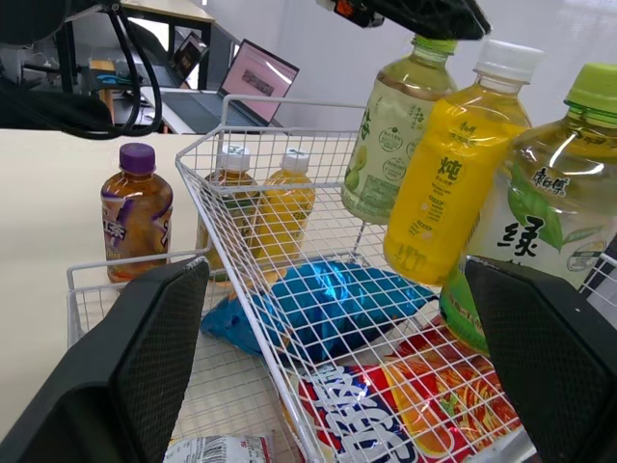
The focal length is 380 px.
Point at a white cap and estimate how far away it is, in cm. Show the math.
Position in the image: (506, 60)
Endpoints: (480, 53), (535, 67)
Size in pixels = √((535 − 480)² + (67 − 53)²) = 57 px
Physical size ≈ 3.0 cm
Distance = focal length × physical size / size in pixels = 380 × 3.0 / 57 = 20.0 cm
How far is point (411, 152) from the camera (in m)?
0.274
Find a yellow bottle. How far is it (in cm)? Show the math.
Position in the image: (474, 122)
Endpoints: (397, 271), (519, 46)
Size in pixels = √((519 − 397)² + (271 − 46)²) = 256 px
Physical size ≈ 15.3 cm
Distance = focal length × physical size / size in pixels = 380 × 15.3 / 256 = 22.7 cm
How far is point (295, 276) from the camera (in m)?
0.298
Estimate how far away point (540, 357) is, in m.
0.071
